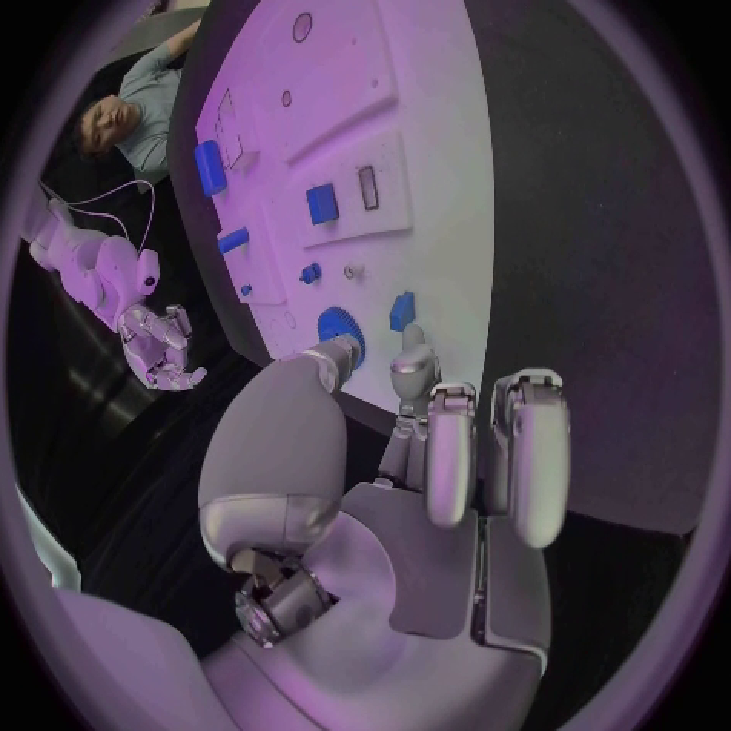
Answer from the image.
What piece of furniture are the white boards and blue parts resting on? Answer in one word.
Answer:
Table
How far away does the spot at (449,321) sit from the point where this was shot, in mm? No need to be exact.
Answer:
about 151 mm
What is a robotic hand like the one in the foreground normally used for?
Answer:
It is used for gripping and handling objects.
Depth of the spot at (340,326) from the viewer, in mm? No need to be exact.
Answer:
about 207 mm
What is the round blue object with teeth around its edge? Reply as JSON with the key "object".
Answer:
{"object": "gear"}
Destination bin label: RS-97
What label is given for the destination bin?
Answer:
The destination bin label is RS-97.
